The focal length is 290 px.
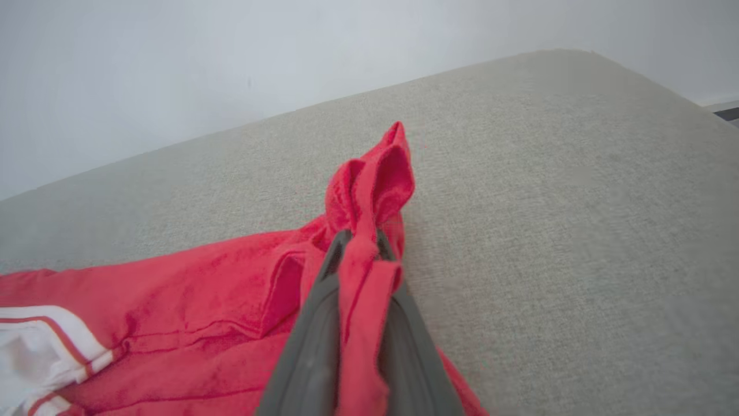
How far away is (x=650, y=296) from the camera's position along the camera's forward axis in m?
0.132

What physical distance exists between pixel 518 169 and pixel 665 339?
12.2 centimetres

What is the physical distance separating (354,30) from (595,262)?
46.8 centimetres

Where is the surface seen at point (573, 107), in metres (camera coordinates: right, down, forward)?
(0.181, -0.090, 0.247)

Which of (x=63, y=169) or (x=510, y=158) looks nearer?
(x=510, y=158)

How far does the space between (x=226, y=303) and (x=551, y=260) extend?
7.14 inches

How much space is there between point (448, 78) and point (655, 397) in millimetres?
332

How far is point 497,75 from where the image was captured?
1.047 feet

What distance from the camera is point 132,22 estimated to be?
42.1 cm

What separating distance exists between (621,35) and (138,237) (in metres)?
0.772

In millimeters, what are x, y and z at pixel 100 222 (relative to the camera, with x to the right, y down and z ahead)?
(-264, 14, 270)

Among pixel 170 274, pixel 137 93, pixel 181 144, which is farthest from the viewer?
pixel 137 93

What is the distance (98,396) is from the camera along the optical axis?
14.1 centimetres

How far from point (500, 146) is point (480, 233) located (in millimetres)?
89

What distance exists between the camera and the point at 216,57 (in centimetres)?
46.9

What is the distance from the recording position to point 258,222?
0.716ft

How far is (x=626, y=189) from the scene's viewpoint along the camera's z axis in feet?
0.576

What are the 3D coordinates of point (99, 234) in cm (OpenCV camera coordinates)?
(-25.2, 2.5, 25.6)

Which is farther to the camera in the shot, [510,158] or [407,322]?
[510,158]

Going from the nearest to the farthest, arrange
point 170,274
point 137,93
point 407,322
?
point 407,322 → point 170,274 → point 137,93

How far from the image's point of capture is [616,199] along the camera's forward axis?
17.2 centimetres

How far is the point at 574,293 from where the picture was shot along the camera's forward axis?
141mm

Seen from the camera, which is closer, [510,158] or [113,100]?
[510,158]
